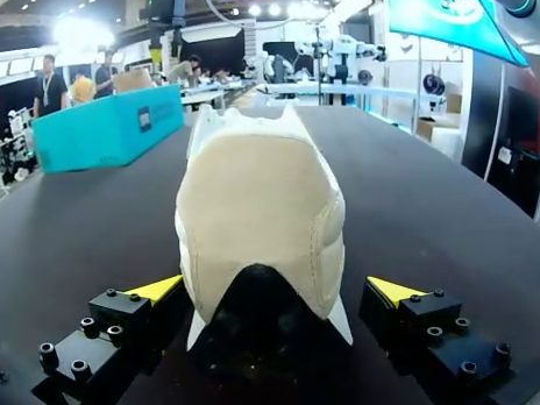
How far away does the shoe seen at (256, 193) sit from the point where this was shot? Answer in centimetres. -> 7.2 centimetres.
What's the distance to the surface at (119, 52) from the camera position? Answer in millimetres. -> 4092 millimetres.
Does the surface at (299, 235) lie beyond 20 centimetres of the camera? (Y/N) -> N.
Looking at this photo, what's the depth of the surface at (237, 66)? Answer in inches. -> 212.6 inches.
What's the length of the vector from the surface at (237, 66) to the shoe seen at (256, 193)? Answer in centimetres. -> 633.5 centimetres.
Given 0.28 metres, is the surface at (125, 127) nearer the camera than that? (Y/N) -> N.
